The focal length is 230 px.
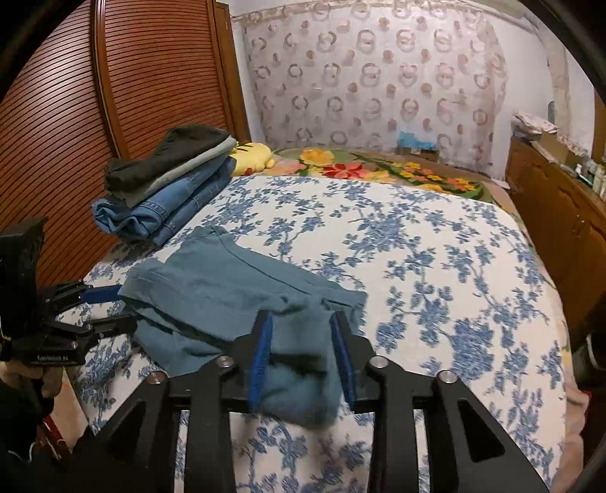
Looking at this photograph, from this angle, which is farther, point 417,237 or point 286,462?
point 417,237

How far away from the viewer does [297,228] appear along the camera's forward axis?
307 millimetres

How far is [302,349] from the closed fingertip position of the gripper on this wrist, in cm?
4.2

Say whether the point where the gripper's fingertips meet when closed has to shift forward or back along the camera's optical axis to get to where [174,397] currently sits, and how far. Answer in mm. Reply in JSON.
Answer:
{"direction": "back", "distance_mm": 67}

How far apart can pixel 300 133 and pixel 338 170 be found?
3.655ft

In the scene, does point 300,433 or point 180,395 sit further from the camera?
point 300,433

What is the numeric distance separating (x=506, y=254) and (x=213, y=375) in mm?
343

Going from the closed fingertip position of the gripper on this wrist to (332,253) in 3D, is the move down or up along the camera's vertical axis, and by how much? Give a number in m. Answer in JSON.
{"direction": "up", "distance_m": 0.044}

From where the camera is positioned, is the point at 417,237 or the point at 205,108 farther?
the point at 205,108

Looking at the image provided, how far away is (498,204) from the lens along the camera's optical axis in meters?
0.82

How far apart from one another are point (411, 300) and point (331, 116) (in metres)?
2.03

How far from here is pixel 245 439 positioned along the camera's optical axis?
136 millimetres

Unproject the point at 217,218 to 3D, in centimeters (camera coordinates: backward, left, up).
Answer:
(-35.9, 13.8, 6.8)

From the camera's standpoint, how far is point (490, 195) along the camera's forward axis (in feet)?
2.88

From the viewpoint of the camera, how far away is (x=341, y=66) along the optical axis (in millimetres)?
1424

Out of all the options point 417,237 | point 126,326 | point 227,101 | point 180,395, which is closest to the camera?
point 180,395

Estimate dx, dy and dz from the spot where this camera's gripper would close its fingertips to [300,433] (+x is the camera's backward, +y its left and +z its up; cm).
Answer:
(-0.5, 0.3, -8.5)

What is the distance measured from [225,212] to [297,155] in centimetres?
109.4

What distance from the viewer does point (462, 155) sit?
149.8cm

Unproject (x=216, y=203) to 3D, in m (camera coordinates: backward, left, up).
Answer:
(-0.400, 0.158, 0.103)

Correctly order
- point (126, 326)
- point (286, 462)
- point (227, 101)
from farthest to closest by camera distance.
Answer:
point (227, 101), point (126, 326), point (286, 462)

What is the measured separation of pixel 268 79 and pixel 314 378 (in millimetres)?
2351

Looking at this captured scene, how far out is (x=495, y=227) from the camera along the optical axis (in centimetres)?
26.7

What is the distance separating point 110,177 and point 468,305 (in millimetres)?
511

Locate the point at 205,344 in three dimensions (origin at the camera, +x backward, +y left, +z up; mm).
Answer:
(-176, 81, -69)

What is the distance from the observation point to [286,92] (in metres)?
1.74

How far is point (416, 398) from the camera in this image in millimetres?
64
